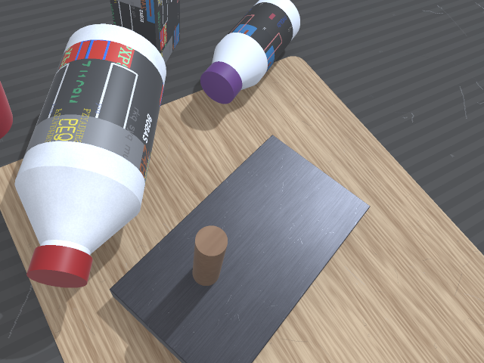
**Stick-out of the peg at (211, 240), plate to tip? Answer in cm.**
~5 cm

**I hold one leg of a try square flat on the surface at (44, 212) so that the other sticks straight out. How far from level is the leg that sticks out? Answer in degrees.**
~47 degrees

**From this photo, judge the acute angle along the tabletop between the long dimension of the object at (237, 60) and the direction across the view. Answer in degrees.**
~60 degrees

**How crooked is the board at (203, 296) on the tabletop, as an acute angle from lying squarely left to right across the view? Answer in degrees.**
~50 degrees

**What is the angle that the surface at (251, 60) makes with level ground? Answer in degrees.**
~47 degrees

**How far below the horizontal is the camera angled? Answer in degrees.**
~58 degrees

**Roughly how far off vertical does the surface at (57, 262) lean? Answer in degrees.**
~80 degrees

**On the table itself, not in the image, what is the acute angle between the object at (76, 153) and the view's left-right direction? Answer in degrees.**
~87 degrees

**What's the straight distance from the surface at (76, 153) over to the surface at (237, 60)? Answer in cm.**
~15 cm

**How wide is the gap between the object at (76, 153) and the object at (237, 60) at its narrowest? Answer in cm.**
~3 cm

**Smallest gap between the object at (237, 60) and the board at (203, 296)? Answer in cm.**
~4 cm

